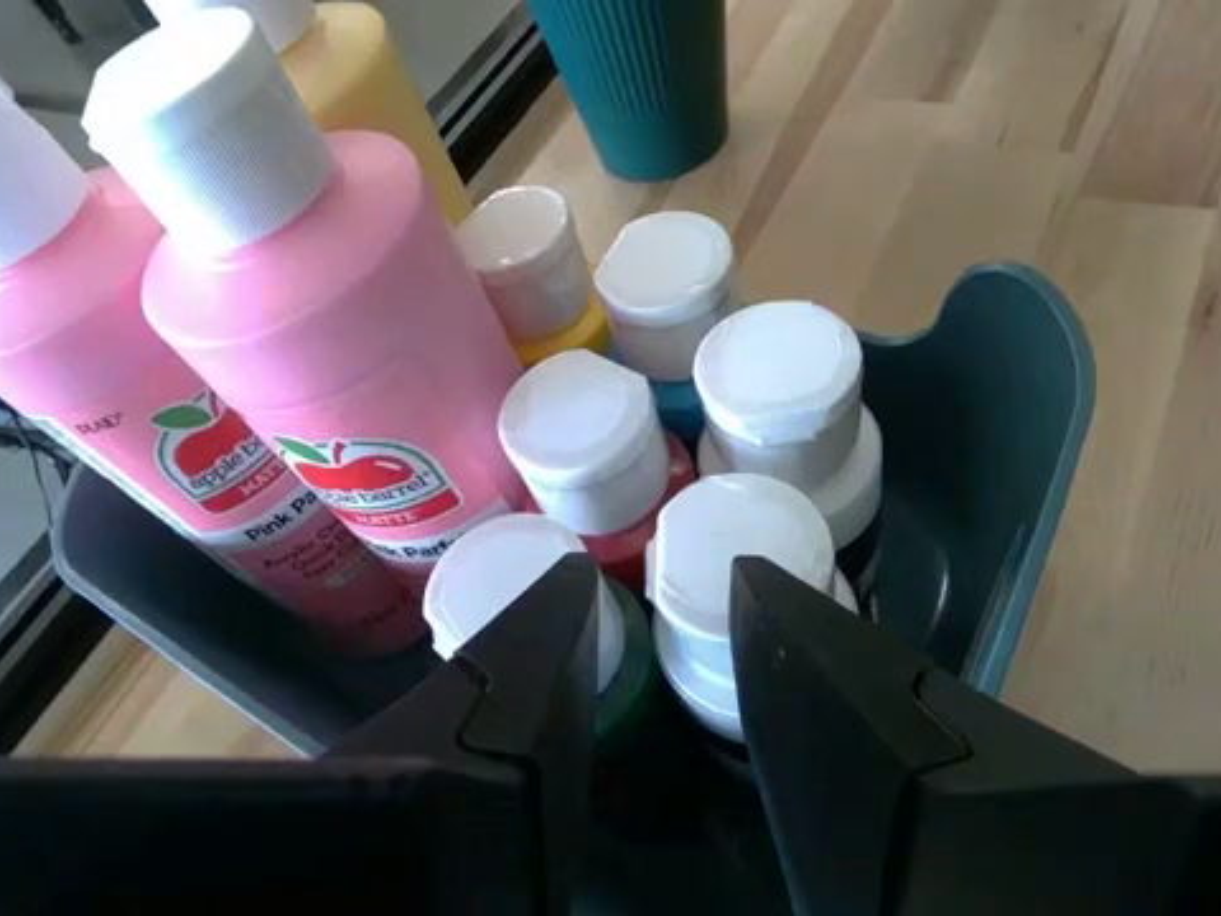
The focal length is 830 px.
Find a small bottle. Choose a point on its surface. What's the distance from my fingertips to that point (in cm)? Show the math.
Where the fingertips would meet: at (669, 609), depth ~ 11.0 cm
Small bottle: at (314, 296), depth ~ 11.7 cm
Ahead = object depth - fingertip depth = 11.7 - 11.0 = 0.7 cm
Right of the fingertips ~ -5.0 cm
Down from the fingertips ~ -4.3 cm
Straight-line distance = sqrt(ahead**2 + right**2 + down**2) = sqrt(0.7**2 + (-5.0)**2 + (-4.3)**2) = 6.6 cm
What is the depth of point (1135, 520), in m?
0.206
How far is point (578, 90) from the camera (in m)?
0.309
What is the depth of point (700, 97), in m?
0.308
